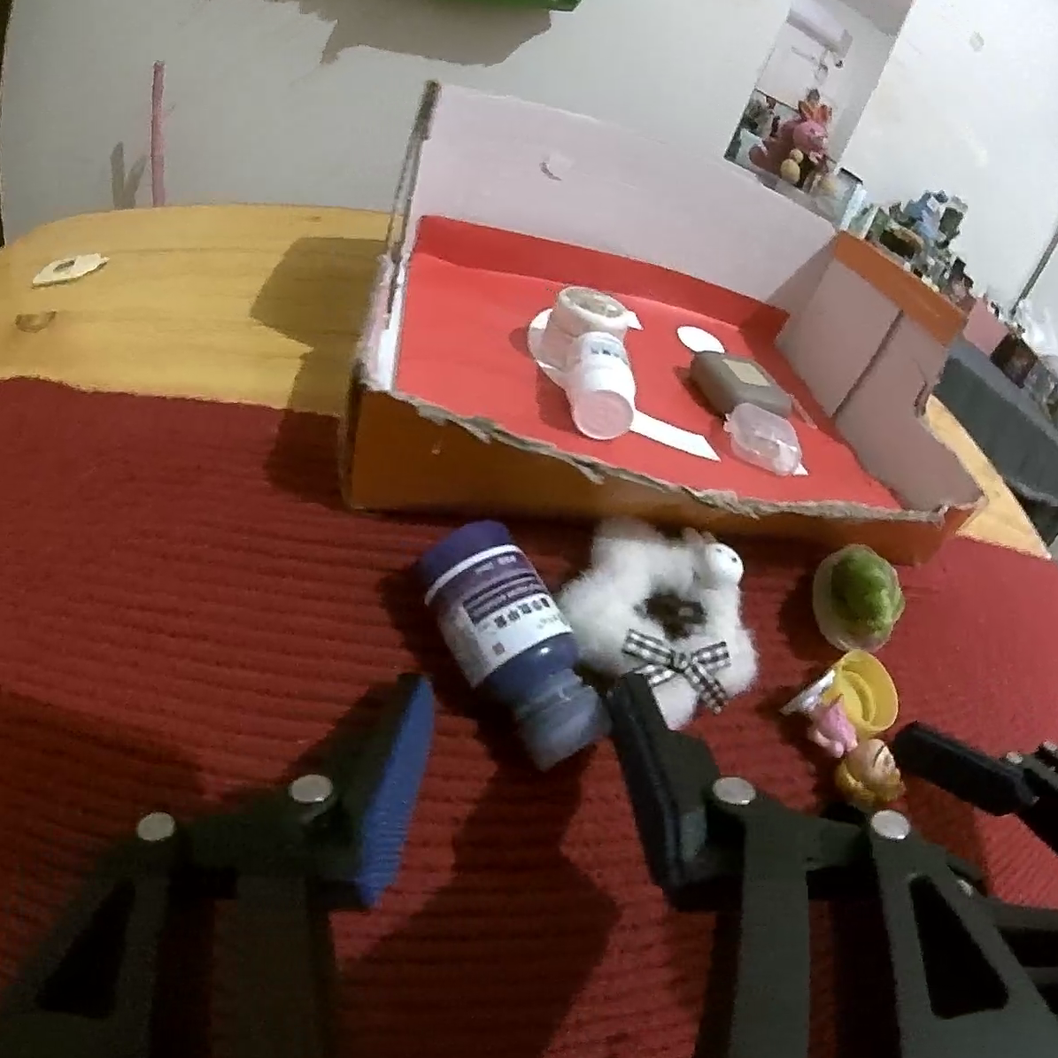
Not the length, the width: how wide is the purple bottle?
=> 0.026 m
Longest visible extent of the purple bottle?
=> 0.057 m
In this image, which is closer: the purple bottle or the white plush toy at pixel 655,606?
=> The purple bottle
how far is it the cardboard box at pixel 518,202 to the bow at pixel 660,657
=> 0.260 m
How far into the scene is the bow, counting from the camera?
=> 0.132 m
